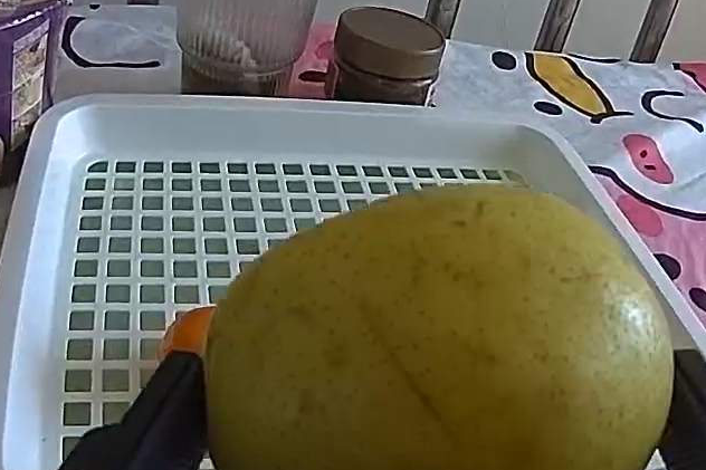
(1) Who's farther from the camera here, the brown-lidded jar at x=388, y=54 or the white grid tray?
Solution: brown-lidded jar
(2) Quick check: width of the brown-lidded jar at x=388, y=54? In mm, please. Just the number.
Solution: 68
